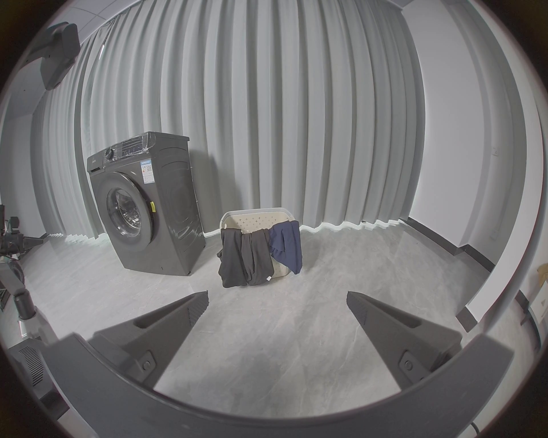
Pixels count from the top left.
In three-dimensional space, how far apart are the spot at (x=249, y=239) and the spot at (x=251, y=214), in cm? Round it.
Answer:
27 centimeters
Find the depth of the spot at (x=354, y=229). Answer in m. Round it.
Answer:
1.35 meters
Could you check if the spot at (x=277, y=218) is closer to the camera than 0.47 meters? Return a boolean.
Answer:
false
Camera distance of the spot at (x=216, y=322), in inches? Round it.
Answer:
22 inches
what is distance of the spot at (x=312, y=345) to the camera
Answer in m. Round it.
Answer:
0.48 meters
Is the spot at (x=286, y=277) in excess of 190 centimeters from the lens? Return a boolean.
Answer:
false
